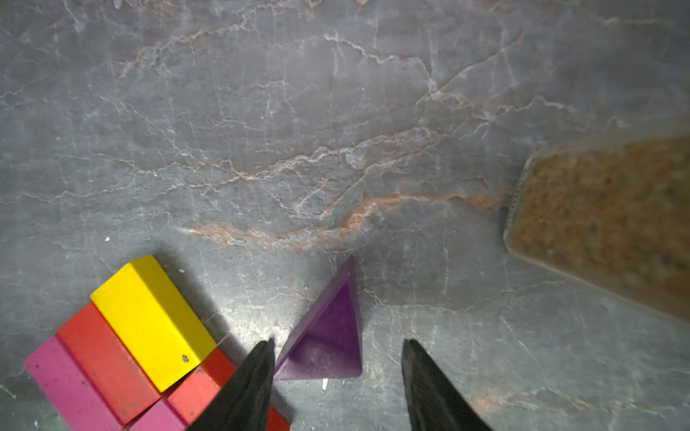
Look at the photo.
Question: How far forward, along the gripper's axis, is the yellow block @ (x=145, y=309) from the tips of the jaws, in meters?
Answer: 0.027 m.

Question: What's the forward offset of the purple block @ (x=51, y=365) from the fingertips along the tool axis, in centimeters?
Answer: 1.9 cm.

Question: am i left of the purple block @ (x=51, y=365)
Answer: No.

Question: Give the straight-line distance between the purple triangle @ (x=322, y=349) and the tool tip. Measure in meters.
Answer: 0.009 m.

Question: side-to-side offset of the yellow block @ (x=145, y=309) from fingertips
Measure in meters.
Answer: 0.099 m to the left.

